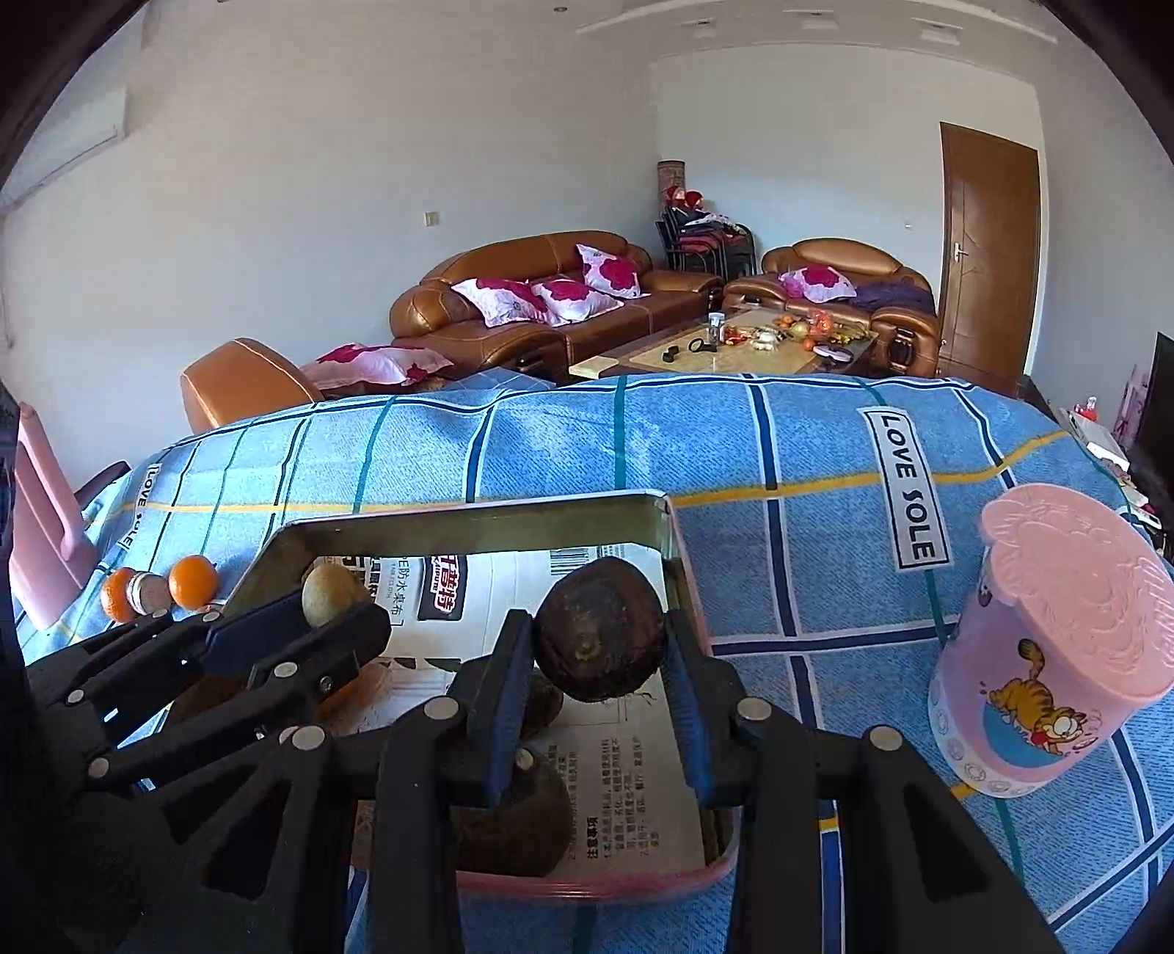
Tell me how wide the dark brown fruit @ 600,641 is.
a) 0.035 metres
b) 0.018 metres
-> a
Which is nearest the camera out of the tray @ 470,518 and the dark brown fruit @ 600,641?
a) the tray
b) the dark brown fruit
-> b
